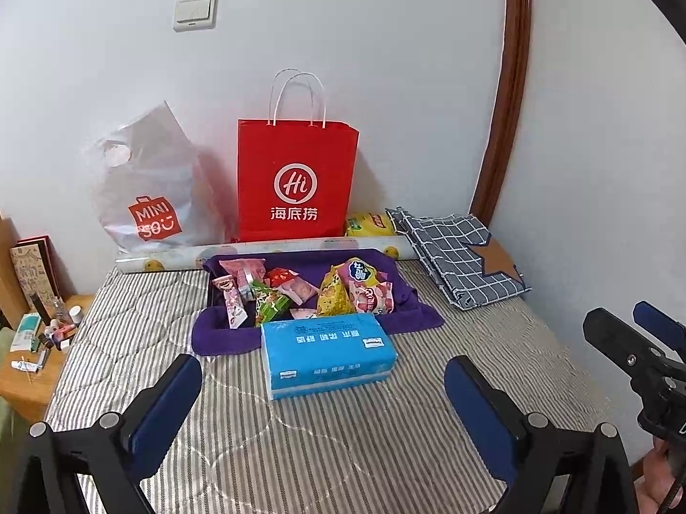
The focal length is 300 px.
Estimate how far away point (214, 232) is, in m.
0.571
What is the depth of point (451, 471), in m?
0.261
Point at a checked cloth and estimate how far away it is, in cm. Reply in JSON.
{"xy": [459, 257], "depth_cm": 63.2}
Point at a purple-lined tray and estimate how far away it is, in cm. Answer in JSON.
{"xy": [222, 339], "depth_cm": 37.2}
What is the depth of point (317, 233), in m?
0.632
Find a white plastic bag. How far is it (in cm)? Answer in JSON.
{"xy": [155, 189], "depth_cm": 44.9}
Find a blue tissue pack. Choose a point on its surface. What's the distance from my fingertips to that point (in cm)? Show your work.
Where the fingertips would meet: pixel (323, 349), depth ≈ 13.1 cm
Blue tissue pack: pixel (329, 355), depth ≈ 33.1 cm
Forward = object depth - fingertip depth = 33.1 - 13.1 = 20.0 cm
Right of the fingertips ≈ 0.6 cm
Down from the fingertips ≈ 6.1 cm
Total distance = √(forward² + right² + down²) = √(20.0² + 0.6² + 6.1²) = 20.9 cm
